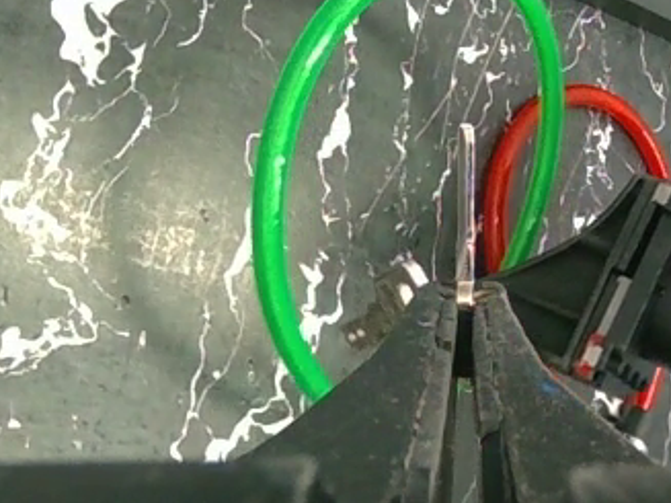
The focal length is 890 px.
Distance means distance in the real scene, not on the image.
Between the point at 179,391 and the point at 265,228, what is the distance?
0.353 feet

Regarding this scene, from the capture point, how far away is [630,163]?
55.4 centimetres

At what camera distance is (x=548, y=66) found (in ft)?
1.379

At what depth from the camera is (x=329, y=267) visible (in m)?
0.438

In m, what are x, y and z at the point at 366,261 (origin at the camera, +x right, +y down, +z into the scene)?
(0.017, 0.005, 0.448)

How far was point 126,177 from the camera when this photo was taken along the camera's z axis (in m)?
0.388

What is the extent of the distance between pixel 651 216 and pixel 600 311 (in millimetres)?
51

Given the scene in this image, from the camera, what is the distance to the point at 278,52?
16.74 inches

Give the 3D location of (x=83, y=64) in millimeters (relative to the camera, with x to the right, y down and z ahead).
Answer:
(-101, -77, 379)

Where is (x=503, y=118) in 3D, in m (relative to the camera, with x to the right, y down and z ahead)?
(0.097, -0.076, 0.497)

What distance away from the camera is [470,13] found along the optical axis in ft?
1.595

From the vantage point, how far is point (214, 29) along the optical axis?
40.9cm

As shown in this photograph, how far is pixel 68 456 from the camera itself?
37.7 centimetres

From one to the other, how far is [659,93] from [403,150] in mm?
220

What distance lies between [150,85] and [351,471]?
338 millimetres

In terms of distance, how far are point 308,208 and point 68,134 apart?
11.3 cm

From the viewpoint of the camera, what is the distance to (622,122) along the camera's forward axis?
0.540m

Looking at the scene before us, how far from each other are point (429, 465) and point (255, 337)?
0.340 metres
